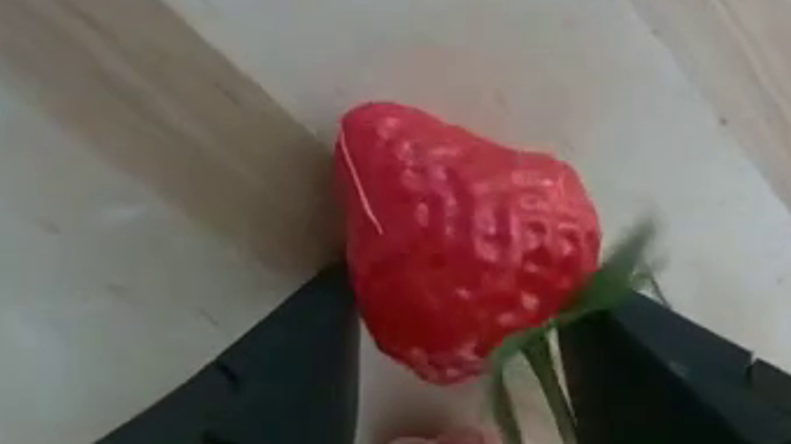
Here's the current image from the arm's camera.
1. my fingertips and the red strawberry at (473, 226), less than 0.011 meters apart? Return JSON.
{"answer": false}
